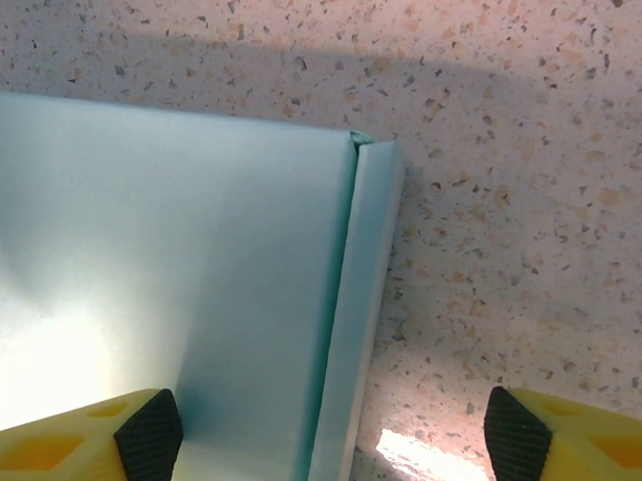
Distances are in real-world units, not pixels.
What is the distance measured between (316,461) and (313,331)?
27 mm

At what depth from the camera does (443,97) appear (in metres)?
0.113

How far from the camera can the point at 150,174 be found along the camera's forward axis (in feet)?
0.312

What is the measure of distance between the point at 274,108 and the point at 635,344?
0.112m

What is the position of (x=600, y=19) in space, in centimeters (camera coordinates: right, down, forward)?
(6.6, -5.2, 10.2)

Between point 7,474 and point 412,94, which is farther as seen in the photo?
point 412,94

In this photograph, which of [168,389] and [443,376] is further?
[443,376]

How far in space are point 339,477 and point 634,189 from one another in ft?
0.307

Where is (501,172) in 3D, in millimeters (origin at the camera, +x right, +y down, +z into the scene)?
(46, -17, 110)

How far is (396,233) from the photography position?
0.388ft

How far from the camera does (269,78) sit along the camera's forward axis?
128 millimetres

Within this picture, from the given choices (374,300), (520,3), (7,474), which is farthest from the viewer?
(520,3)

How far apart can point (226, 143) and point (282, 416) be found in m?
0.057

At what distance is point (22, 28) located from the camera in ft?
0.509

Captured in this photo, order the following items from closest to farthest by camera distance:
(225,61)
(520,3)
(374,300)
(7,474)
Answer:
(7,474), (374,300), (520,3), (225,61)

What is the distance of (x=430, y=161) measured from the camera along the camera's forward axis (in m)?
0.115

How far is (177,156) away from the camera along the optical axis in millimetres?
94

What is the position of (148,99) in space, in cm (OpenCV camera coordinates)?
(-5.5, -4.5, 14.1)

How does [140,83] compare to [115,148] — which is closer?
[115,148]

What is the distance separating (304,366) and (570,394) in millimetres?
70

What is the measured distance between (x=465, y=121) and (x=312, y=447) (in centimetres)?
8.6

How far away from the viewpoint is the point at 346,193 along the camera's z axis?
0.086 meters

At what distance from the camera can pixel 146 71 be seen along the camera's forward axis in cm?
14.0
